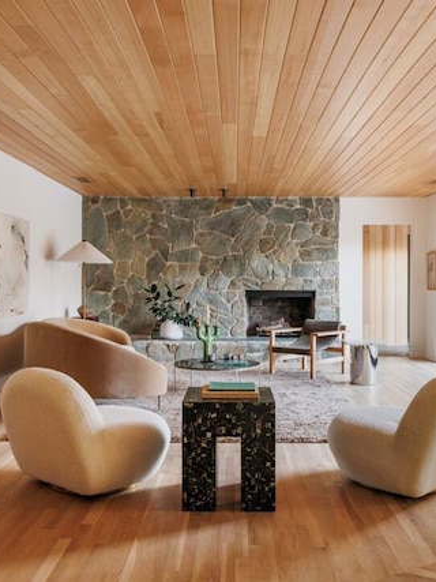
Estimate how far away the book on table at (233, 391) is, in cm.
283.4
